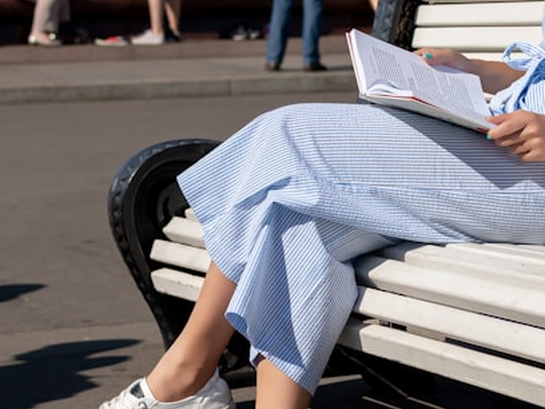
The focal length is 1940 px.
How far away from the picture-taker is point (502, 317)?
3.25 meters

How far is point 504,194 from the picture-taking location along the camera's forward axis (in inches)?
142

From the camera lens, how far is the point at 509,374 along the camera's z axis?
128 inches

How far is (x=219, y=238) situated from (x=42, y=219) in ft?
14.9

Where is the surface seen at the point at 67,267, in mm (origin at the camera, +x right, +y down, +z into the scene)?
(-711, 219, 6825)

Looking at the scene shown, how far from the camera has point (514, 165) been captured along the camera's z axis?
12.0 feet

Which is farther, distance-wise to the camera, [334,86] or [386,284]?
[334,86]

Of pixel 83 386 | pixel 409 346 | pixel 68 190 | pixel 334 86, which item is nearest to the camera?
pixel 409 346

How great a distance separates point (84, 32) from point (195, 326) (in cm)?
1508

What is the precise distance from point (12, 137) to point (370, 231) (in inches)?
326

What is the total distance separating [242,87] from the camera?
49.0 ft

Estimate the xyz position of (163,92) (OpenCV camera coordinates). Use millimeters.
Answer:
(-815, -837, 14601)

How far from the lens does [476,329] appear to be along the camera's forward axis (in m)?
3.28

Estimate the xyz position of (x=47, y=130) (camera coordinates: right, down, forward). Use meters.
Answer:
(-1.39, -0.46, 12.09)

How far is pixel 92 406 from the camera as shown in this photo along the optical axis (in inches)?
181

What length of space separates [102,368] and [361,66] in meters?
1.75

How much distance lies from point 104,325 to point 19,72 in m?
10.4

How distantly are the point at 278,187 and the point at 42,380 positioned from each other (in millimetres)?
1585

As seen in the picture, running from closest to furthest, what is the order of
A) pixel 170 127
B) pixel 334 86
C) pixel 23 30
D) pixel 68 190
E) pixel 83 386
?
pixel 83 386, pixel 68 190, pixel 170 127, pixel 334 86, pixel 23 30

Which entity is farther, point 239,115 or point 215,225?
point 239,115

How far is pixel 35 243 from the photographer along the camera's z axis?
24.3 feet

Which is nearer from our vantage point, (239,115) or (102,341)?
(102,341)

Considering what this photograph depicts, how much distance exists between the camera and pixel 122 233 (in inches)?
174
